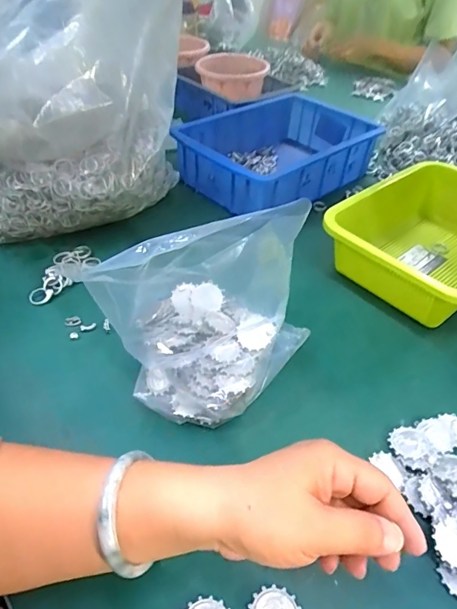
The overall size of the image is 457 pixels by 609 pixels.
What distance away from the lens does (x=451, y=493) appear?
12.87 inches

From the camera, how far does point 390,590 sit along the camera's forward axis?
28.7 centimetres

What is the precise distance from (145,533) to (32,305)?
0.32 meters

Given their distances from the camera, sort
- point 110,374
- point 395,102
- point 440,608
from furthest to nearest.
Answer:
point 395,102 > point 110,374 > point 440,608

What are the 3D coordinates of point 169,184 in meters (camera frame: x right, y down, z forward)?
(-0.089, -0.180, 0.637)

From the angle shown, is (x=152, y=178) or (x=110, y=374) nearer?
(x=110, y=374)

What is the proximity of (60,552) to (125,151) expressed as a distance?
0.40m

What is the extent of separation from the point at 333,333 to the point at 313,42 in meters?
1.03

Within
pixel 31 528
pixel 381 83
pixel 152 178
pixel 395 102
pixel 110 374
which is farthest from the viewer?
pixel 381 83

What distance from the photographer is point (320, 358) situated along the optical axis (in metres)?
0.44

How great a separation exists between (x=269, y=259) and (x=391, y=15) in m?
1.33

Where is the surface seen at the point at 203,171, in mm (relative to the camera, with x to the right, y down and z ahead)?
(-36, -196, 625)

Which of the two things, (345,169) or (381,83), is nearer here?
(345,169)

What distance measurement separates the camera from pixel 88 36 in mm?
428

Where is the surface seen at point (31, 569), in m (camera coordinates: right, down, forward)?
(-0.116, 0.156, 0.250)

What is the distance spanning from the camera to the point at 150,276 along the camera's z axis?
15.64 inches

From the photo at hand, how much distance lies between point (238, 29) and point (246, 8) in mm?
83

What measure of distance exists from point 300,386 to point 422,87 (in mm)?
695

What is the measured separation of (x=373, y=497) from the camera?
0.782ft

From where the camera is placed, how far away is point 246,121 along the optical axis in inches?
29.08

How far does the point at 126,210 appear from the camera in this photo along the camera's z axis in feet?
1.77

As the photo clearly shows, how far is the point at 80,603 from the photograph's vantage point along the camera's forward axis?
0.27 m

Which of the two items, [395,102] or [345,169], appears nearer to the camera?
[345,169]
